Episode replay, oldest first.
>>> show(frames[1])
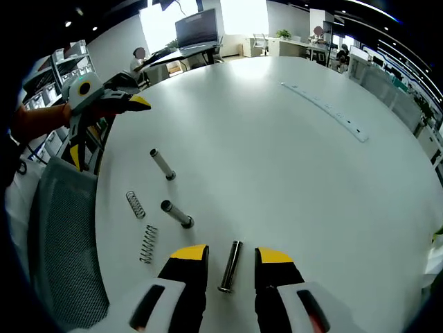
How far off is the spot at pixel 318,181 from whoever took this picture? around 185 mm
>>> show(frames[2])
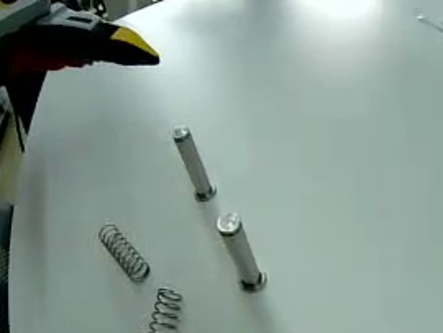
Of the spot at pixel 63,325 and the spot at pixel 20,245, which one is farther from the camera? the spot at pixel 20,245
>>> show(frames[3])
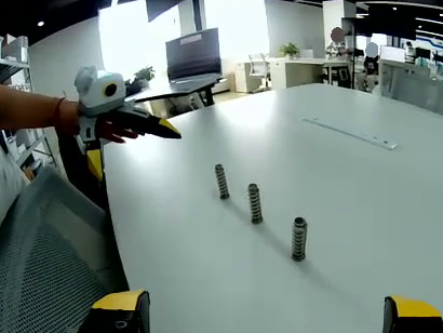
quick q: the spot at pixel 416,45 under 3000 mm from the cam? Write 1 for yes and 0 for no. 0
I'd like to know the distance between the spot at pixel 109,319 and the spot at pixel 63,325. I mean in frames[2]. around 41 mm
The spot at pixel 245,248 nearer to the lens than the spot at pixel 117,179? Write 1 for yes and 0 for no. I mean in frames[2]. 1
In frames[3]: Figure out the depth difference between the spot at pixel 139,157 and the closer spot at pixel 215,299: around 378 mm
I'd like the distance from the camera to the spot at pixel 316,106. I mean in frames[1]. around 294 mm
